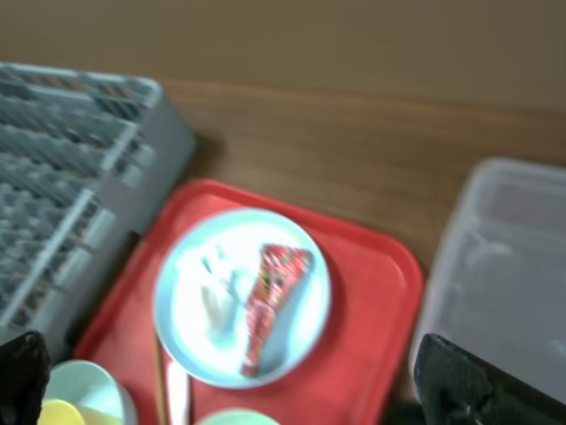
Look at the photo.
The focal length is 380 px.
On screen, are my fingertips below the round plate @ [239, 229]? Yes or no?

Yes.

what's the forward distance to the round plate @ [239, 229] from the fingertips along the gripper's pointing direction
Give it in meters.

0.313 m.

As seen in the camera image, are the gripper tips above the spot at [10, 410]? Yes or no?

Yes.

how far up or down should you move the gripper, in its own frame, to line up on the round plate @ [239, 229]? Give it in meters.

0.127 m down.

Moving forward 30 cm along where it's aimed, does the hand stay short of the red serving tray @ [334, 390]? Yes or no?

No.

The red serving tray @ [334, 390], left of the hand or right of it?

Right.

